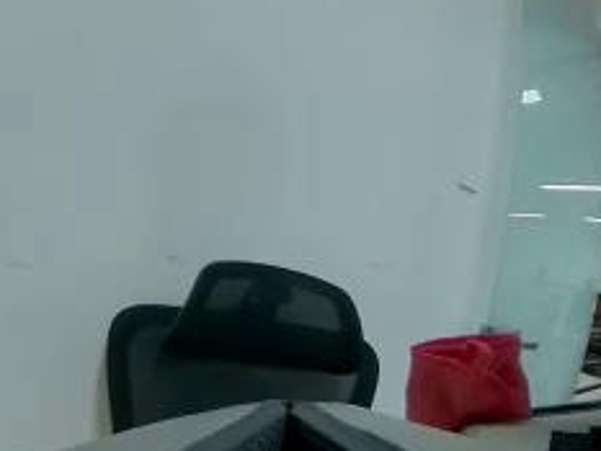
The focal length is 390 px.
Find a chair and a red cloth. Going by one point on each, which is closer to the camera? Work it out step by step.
Chair: at (233, 356), depth ≈ 65.0 cm
Red cloth: at (468, 382), depth ≈ 18.6 cm
Compare the depths: 18.6 < 65.0
Closer to the camera: red cloth
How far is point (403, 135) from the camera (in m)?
0.96
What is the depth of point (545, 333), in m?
1.21
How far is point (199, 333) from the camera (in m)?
0.61
